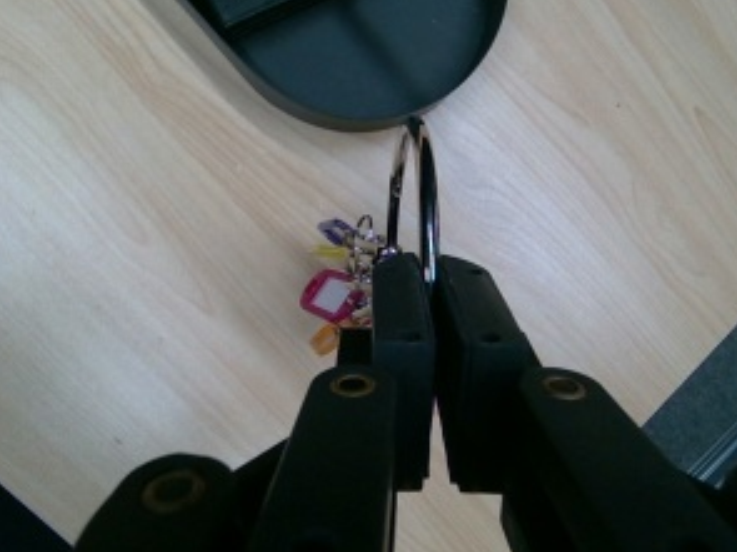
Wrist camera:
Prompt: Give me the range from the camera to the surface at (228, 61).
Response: 11.2 inches

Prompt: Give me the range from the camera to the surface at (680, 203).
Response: 12.9 inches

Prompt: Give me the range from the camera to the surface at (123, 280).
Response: 11.0 inches

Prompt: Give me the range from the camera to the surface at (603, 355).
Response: 12.8 inches

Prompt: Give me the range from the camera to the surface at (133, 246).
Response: 11.0 inches

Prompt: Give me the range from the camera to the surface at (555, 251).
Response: 12.5 inches

